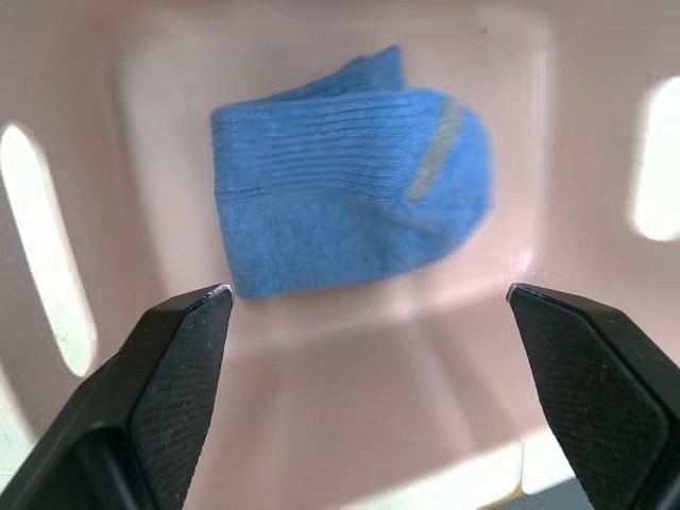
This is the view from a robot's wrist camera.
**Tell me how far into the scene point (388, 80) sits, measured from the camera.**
0.169 meters

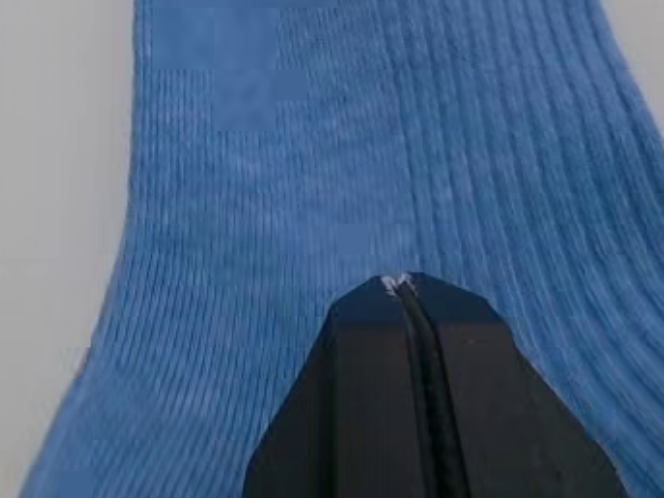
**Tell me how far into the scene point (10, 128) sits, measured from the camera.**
0.126 meters

